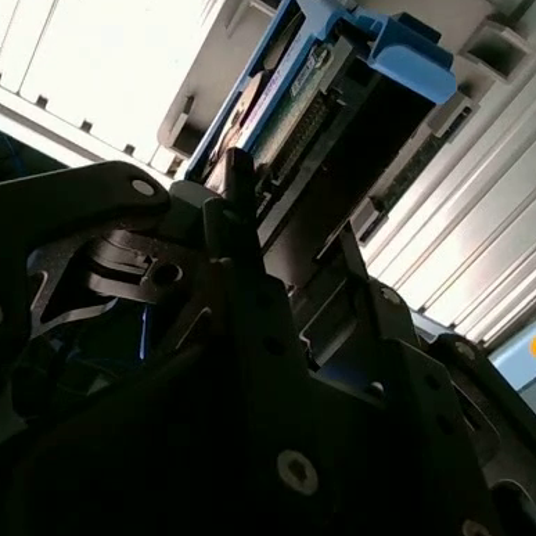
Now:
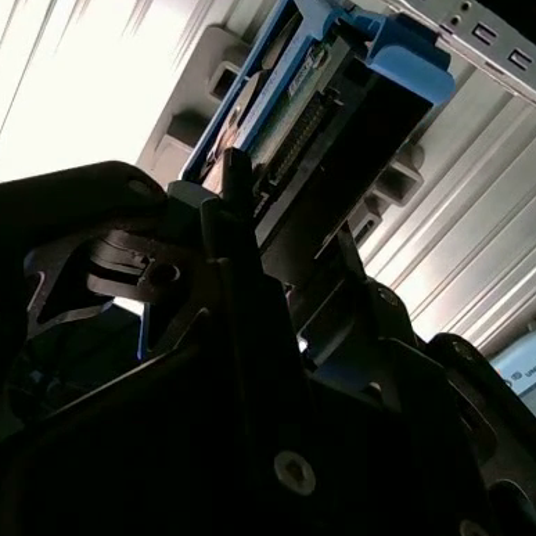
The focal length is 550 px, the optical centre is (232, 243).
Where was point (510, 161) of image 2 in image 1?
out of view
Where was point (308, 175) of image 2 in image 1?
moved
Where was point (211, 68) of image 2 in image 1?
out of view
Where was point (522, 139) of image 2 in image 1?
out of view
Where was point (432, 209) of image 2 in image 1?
[529, 103]
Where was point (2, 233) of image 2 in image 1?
on the gripper
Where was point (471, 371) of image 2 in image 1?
on the gripper
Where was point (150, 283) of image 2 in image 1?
on the gripper
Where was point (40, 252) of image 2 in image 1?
on the gripper
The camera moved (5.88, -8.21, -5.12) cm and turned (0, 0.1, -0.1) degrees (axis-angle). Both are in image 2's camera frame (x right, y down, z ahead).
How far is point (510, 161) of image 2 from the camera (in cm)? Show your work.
In image 1: out of view, so can't triangulate
Estimated depth ~ 46.2 cm
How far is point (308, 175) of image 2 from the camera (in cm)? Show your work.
In image 1: it moved, so can't triangulate
Estimated depth ~ 13.0 cm
